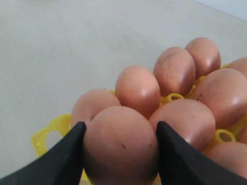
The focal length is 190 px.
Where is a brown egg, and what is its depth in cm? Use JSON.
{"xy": [121, 154], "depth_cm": 8.8}
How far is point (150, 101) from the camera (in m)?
0.166
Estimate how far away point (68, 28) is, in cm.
37.9
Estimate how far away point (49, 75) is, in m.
0.273
